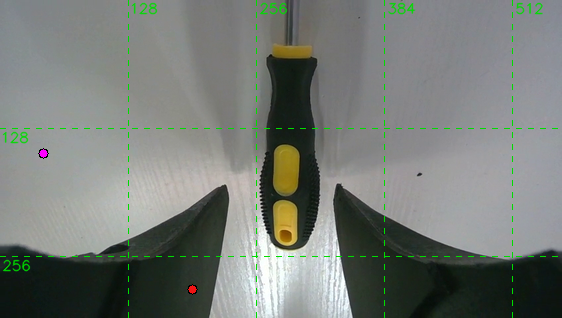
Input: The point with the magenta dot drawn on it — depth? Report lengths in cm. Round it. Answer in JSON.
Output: {"answer_cm": 16}
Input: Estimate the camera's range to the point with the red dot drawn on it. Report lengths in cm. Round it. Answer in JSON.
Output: {"answer_cm": 9}
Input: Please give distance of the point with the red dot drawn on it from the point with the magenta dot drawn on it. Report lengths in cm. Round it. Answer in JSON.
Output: {"answer_cm": 14}
